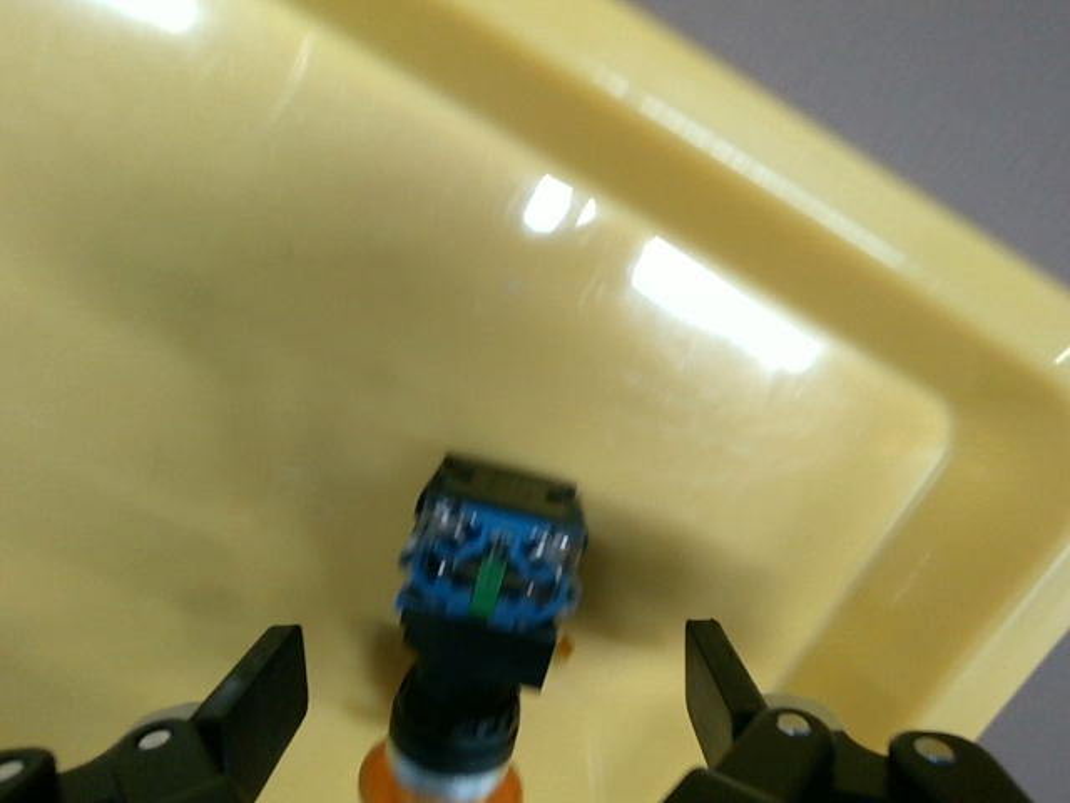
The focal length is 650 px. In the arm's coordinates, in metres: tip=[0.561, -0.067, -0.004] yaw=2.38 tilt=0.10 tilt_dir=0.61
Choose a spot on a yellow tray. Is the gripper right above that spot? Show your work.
Yellow tray: at (325, 246)
Spot straight below the gripper: (496, 639)
Offset right in the image ≈ -0.035 m
Offset up in the image ≈ 0.098 m
Image right, in the arm's axes = (cos(yaw), sin(yaw)) = (cos(2.38), sin(2.38)) = (-0.724, 0.690)
Image up, in the arm's axes = (-sin(yaw), cos(yaw)) = (-0.690, -0.724)
Move = offset right × image right + offset up × image up = -0.035 × (-0.724, 0.690) + 0.098 × (-0.690, -0.724) = (-0.042, -0.095) m
Goal = tip + move = (0.561, -0.067) + (-0.042, -0.095) = (0.519, -0.162) m
Distance to move = √((-0.042)² + (-0.095)²) = 0.104 m
Lined up (within 0.02 m)? 0.104 ≥ 0.02, so no
